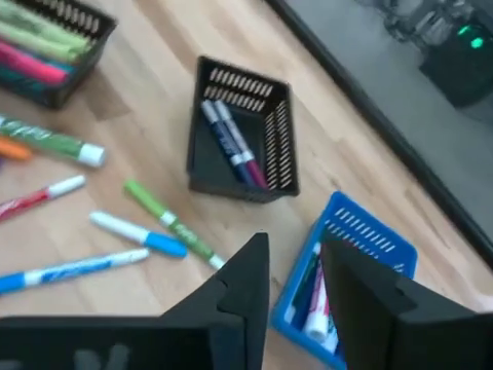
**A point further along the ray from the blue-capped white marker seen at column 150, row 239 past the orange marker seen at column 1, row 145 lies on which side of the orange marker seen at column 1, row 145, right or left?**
left

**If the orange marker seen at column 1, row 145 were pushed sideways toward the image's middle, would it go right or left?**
right

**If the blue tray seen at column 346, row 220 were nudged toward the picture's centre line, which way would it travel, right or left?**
left

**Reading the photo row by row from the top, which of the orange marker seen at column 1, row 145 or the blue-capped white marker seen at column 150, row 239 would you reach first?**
the orange marker

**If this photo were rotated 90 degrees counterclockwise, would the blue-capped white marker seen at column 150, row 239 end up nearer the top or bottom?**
bottom

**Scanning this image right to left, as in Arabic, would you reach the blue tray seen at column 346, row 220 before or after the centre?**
before

